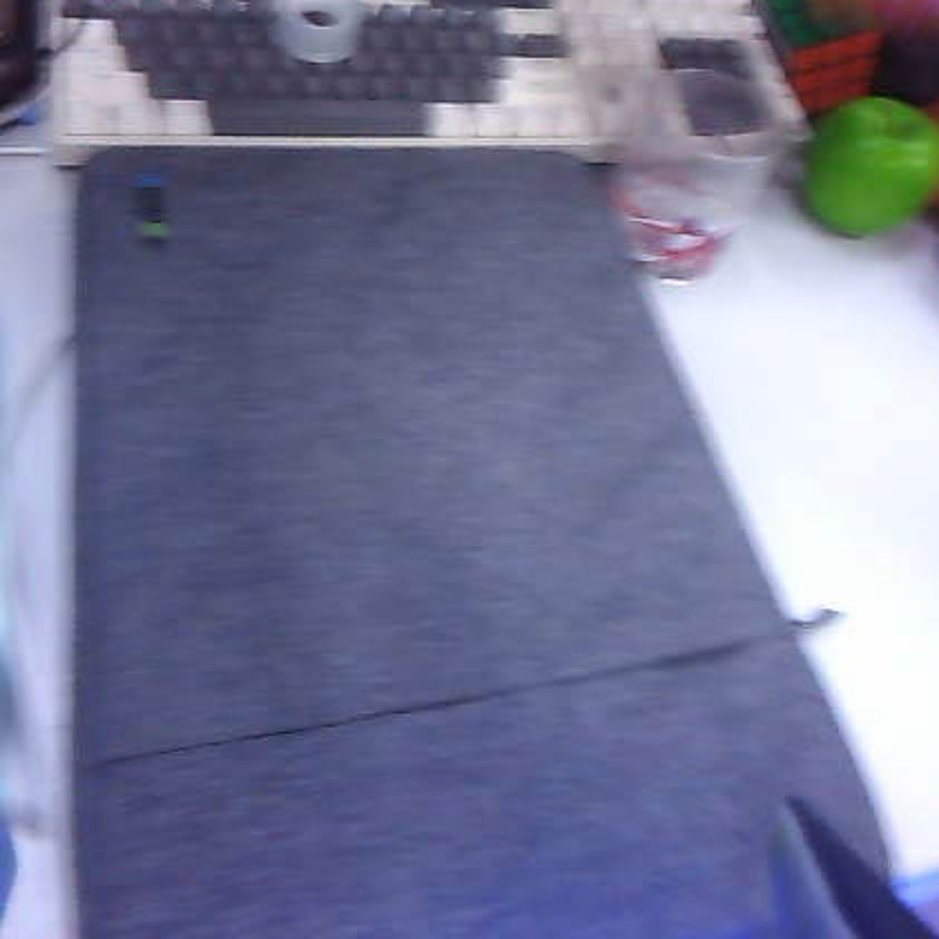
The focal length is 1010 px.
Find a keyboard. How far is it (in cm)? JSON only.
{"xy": [168, 56], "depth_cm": 54.2}
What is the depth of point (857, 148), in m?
0.597
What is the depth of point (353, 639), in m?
0.375
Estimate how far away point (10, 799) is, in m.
0.338
